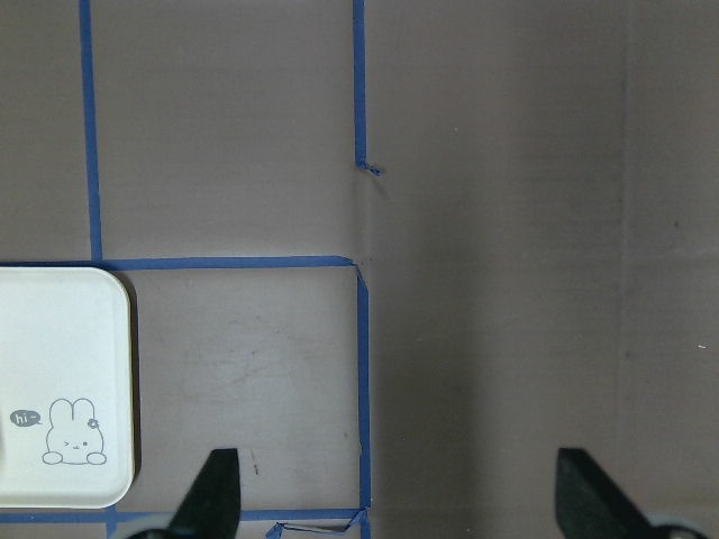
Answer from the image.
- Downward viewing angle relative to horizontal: 86 deg
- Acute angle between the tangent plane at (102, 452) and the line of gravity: 89 deg
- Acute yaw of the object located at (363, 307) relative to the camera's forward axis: 1 deg
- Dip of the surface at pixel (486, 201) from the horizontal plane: 0 deg
